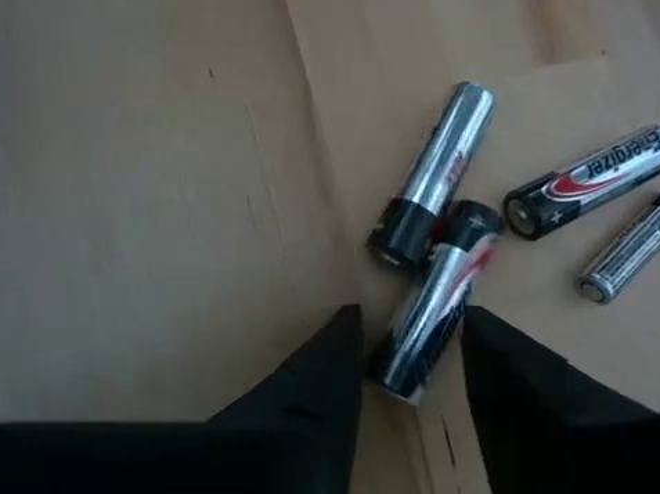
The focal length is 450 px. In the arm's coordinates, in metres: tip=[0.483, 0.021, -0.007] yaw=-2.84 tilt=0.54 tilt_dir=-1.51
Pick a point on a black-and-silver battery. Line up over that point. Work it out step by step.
Black-and-silver battery: pixel (651, 230)
Going straight down, the gripper lands at: (403, 323)
Offset right in the picture ~ 0.067 m
Offset up in the picture ~ 0.025 m
Picture right, in the arm's axes = (cos(yaw), sin(yaw)) = (cos(-2.84), sin(-2.84)) = (-0.955, -0.297)
Picture up, in the arm's axes = (-sin(yaw), cos(yaw)) = (0.297, -0.955)
Move = offset right * picture right + offset up * picture up = 0.067 * (-0.955, -0.297) + 0.025 * (0.297, -0.955) = (-0.057, -0.044) m
New position = tip + move = (0.483, 0.021) + (-0.057, -0.044) = (0.426, -0.023) m
Distance to move = sqrt((-0.057)**2 + (-0.044)**2) = 0.072 m
Lined up already (within 0.02 m)? 0.072 >= 0.02, so no
